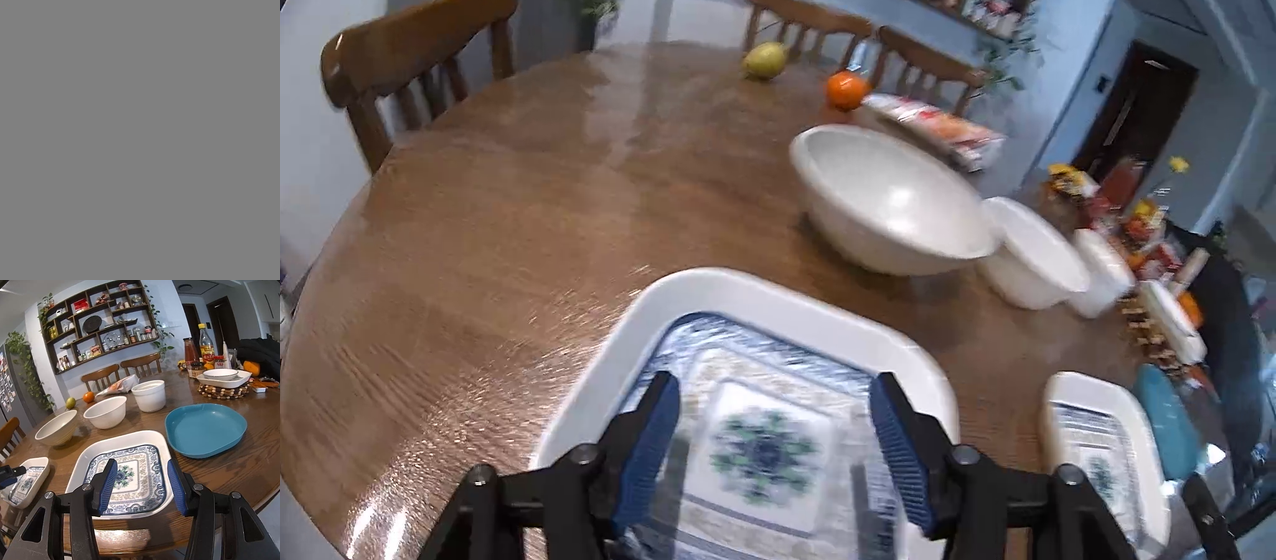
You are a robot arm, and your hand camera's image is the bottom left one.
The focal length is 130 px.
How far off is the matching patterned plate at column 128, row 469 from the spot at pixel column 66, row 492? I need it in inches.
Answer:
3.7 in
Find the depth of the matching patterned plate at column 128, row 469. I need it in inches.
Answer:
6.9 in
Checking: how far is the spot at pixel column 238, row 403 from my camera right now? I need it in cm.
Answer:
24.8 cm
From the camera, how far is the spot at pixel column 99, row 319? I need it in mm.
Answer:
1113 mm
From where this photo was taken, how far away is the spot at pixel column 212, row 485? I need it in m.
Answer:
0.119 m
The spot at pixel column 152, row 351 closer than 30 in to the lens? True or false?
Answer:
false
